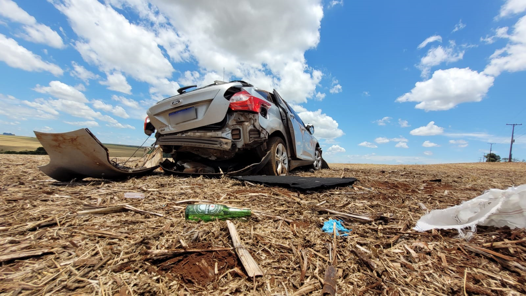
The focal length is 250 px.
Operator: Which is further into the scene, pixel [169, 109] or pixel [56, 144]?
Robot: pixel [169, 109]
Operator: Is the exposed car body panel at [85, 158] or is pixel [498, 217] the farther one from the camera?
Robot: the exposed car body panel at [85, 158]
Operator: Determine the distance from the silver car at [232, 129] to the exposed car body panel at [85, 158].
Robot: about 1.55 metres
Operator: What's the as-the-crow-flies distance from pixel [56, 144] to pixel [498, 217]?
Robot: about 3.74 metres
